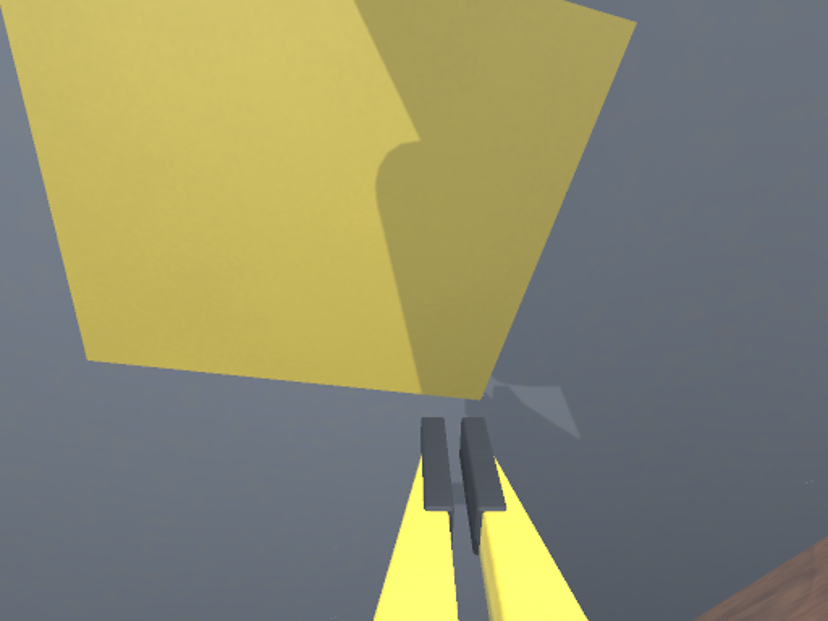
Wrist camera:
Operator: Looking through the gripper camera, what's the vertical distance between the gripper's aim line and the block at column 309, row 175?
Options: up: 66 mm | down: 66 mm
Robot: up: 66 mm
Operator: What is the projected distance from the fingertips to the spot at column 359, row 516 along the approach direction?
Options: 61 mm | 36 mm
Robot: 61 mm
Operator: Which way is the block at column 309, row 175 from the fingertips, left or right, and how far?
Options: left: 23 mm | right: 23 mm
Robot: left: 23 mm
